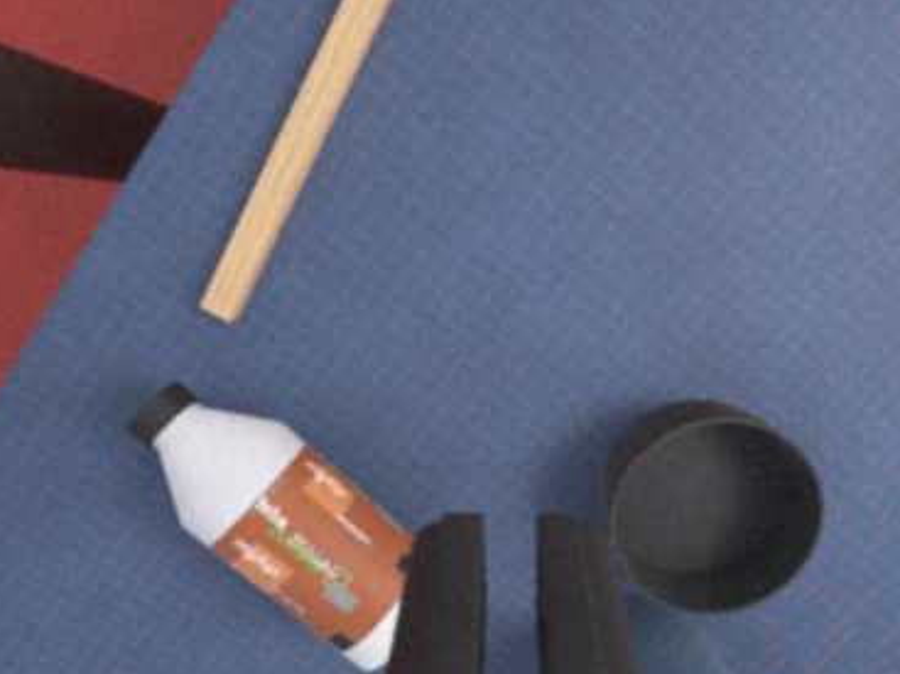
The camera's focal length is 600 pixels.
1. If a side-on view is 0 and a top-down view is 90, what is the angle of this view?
about 79°
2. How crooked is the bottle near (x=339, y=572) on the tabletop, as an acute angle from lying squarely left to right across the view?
about 44°
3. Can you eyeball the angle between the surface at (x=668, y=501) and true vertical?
about 90°
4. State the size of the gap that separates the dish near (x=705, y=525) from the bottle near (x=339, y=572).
about 83 millimeters
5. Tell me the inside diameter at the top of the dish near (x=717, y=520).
about 99 millimeters
